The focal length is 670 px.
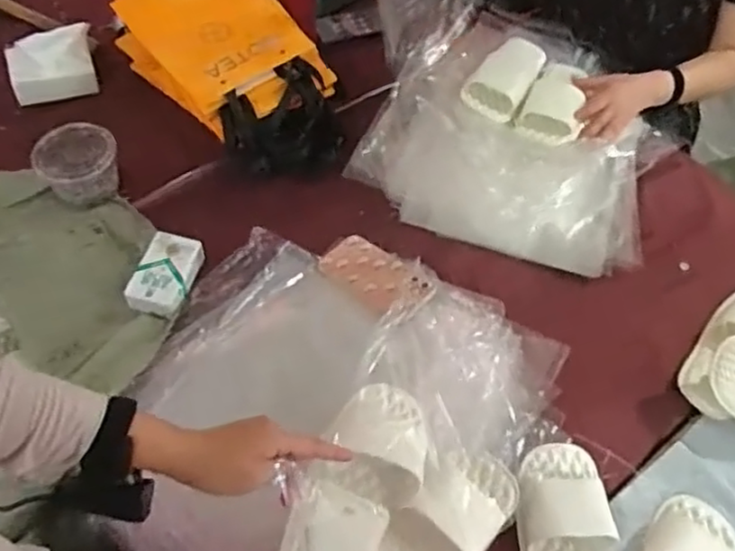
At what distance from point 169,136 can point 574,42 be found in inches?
29.30

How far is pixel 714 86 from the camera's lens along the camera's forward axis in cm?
112.7

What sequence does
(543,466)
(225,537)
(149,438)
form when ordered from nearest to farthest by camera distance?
1. (149,438)
2. (225,537)
3. (543,466)

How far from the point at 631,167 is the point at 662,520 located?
1.728 ft

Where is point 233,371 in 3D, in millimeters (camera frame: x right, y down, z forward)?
(-165, 118, 828)

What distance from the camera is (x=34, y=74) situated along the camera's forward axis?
40.99 inches

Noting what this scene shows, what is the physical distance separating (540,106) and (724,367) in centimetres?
48.6

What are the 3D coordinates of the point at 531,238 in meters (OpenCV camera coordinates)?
(0.235, -0.053, 0.958)

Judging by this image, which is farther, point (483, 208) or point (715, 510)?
point (483, 208)

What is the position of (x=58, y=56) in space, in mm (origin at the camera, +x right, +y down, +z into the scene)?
(-482, -342, 1045)

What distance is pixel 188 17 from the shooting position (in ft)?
3.470

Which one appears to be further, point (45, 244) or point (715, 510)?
point (45, 244)

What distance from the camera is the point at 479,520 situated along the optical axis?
0.694 metres

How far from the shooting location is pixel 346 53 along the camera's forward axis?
1153 millimetres

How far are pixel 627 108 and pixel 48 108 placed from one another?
0.946 metres

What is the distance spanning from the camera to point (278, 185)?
1008 mm

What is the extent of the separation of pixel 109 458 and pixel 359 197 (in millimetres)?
576

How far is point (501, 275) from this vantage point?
95.7 centimetres

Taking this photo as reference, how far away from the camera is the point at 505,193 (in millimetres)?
959

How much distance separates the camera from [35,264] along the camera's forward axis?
0.911 m

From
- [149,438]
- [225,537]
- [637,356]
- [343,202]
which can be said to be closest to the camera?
[149,438]

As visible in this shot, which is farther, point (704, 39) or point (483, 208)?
point (704, 39)

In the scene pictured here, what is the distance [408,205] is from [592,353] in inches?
13.04
